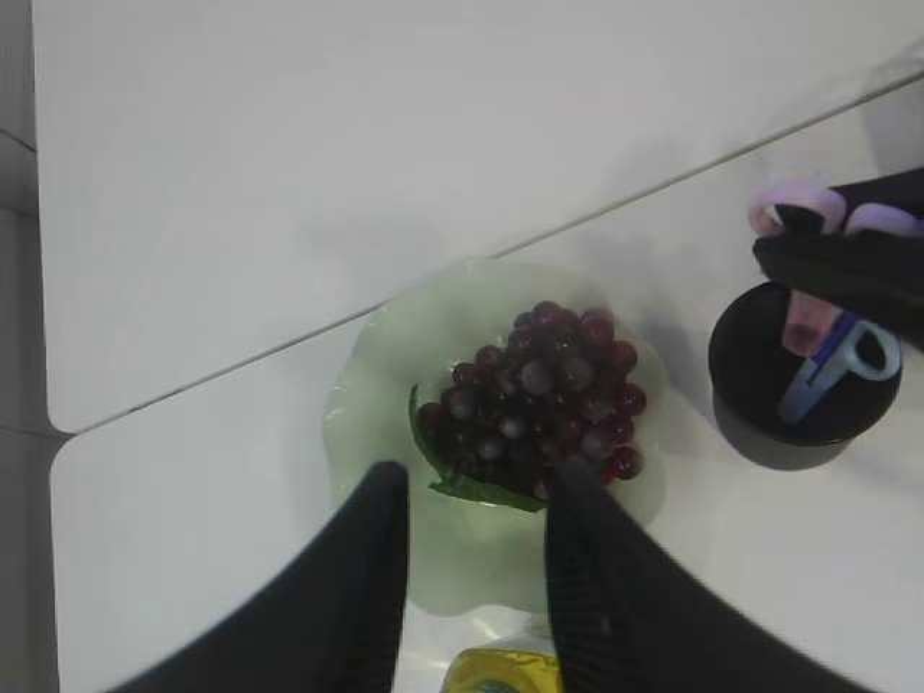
- For horizontal centring in the photo, must the pink scissors seen at <810, 318> travel left or right?
1: right
2: left
- 2: left
- the spot where the pink scissors seen at <810, 318> is: what camera-relative move (left/right, up/down, forward/back) gets the pen holder seen at <752, 368> there?
1: right 1.5 centimeters, down 2.6 centimeters, back 2.9 centimeters
2: right 1.5 centimeters, up 2.6 centimeters, back 2.9 centimeters
- 2: right 1.5 centimeters, up 2.6 centimeters, back 2.9 centimeters
